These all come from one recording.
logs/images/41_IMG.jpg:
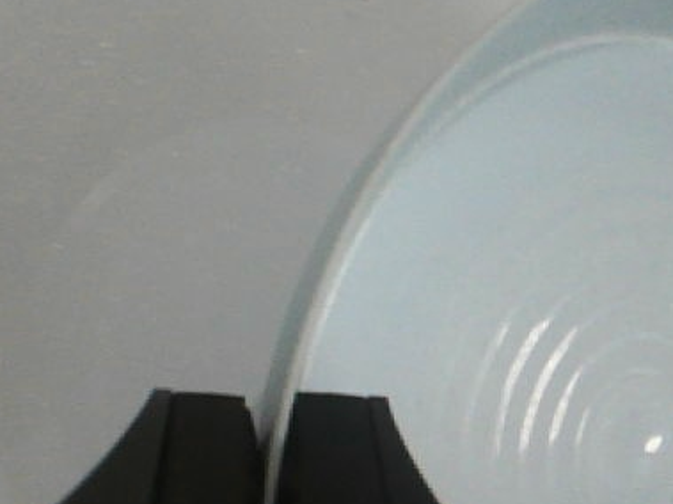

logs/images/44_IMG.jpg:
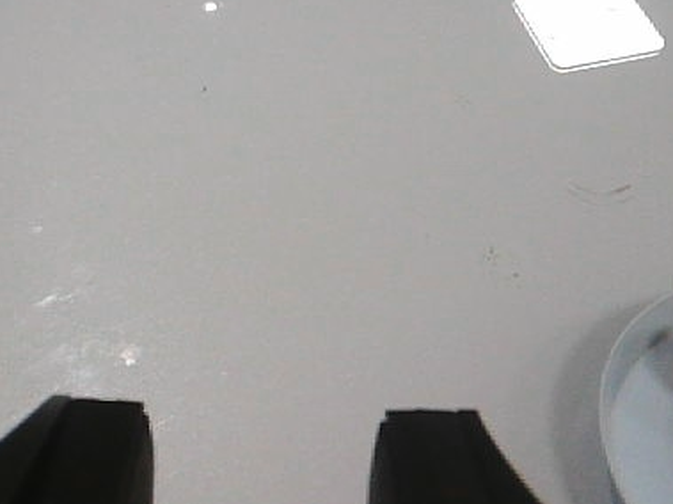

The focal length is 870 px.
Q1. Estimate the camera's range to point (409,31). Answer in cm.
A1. The distance from the camera to point (409,31) is 60.8 cm.

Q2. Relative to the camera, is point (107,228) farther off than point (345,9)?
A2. no

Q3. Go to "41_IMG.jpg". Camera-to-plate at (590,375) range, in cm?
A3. The picture puts the plate at (590,375) at a depth of 16.0 cm.

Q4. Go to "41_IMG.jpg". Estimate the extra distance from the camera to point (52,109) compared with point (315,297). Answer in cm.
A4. The offset in depth of point (52,109) relative to point (315,297) is 6.3 cm.

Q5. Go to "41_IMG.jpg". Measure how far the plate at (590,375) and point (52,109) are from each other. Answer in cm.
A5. The plate at (590,375) and point (52,109) sit about 13.1 cm from each other.

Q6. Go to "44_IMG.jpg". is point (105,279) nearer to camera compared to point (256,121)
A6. yes

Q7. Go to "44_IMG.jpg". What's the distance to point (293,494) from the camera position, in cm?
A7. Seen from the camera, point (293,494) lies at a depth of 40.1 cm.

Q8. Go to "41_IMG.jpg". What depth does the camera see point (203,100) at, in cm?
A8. Point (203,100) is at a depth of 21.8 cm.

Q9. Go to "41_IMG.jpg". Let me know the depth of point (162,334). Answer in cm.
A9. The z-distance from the camera to point (162,334) is 21.1 cm.

